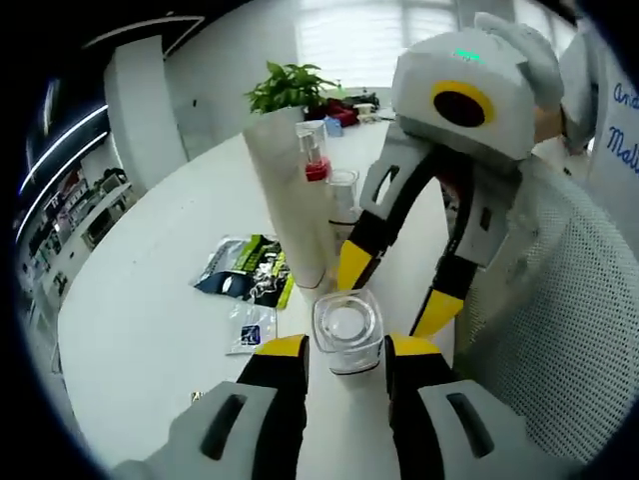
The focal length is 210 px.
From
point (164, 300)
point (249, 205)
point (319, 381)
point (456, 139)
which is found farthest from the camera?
point (249, 205)

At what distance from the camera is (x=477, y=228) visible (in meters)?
0.100

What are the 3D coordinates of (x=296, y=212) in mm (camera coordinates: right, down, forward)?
(-31, -23, 147)

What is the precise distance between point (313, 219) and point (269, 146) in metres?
0.073

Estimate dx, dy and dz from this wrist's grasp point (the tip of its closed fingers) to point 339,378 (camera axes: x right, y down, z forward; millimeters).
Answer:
(2, 69, 40)

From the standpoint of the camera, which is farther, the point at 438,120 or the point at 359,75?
the point at 359,75

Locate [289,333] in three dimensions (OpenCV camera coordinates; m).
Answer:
(-0.053, 0.091, 0.201)

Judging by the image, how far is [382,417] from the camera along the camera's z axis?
0.133 meters

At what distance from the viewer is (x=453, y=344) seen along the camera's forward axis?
0.563ft

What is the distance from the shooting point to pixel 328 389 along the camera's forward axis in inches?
6.17

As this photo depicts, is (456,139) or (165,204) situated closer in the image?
(456,139)

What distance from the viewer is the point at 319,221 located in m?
0.182

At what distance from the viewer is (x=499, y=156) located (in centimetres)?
8.0

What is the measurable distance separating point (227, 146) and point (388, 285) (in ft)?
3.570

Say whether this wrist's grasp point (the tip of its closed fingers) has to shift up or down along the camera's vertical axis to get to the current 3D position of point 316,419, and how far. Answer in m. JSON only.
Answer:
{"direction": "down", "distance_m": 0.099}

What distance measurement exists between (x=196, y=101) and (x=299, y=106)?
2.610 meters

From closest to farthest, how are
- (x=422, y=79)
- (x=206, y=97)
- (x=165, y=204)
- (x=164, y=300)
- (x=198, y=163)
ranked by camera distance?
(x=422, y=79) → (x=164, y=300) → (x=165, y=204) → (x=198, y=163) → (x=206, y=97)

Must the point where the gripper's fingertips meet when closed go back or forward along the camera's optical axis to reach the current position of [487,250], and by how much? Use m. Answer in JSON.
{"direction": "back", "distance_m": 0.027}

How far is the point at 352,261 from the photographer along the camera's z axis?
0.435 ft

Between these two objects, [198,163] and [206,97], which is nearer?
[198,163]

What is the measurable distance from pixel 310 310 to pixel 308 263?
0.068 m

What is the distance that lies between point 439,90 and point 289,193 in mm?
108

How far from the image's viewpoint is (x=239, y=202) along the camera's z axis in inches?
16.21

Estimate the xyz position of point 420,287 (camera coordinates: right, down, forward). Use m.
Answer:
(0.092, 0.048, 0.227)

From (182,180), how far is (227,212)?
0.499m

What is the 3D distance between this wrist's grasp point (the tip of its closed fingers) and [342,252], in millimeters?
48

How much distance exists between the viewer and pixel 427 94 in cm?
6.9
